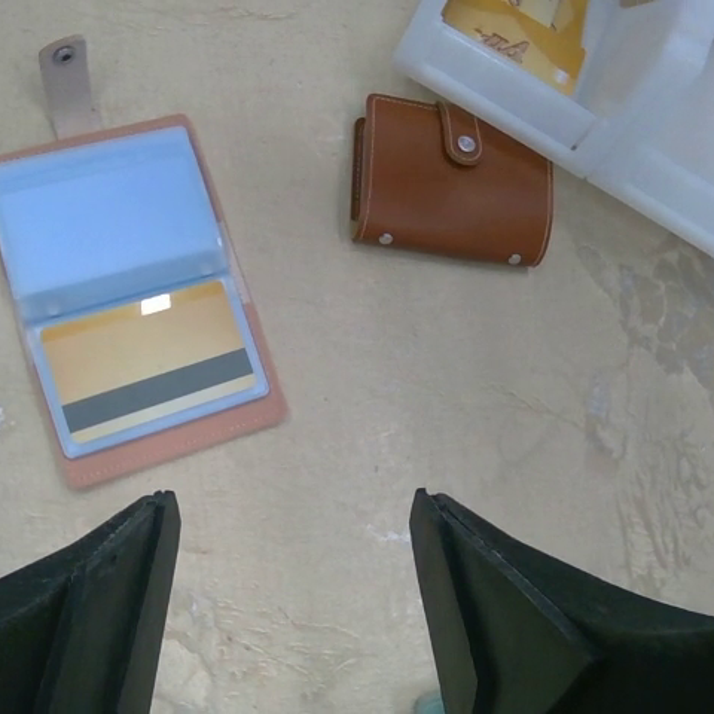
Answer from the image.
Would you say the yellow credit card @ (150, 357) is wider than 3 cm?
Yes.
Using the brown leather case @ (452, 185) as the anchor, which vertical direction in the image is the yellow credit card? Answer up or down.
Down.
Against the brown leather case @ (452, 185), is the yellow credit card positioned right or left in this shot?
Left.
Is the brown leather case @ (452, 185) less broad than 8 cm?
No.
